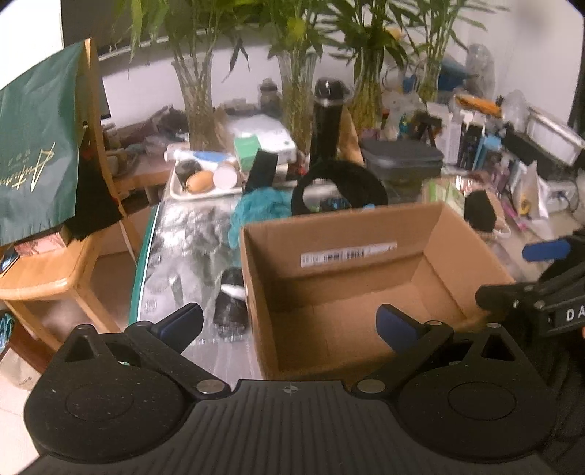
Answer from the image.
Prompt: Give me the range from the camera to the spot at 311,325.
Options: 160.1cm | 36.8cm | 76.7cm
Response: 36.8cm

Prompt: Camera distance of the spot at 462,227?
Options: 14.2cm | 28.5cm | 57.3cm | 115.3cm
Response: 28.5cm

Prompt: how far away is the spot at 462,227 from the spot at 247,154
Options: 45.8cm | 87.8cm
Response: 45.8cm

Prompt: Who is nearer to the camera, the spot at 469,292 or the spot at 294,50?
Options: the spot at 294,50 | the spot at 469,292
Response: the spot at 469,292

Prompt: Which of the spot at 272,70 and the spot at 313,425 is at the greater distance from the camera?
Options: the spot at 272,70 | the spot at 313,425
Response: the spot at 272,70

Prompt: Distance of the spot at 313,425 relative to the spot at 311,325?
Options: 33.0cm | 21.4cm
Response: 33.0cm

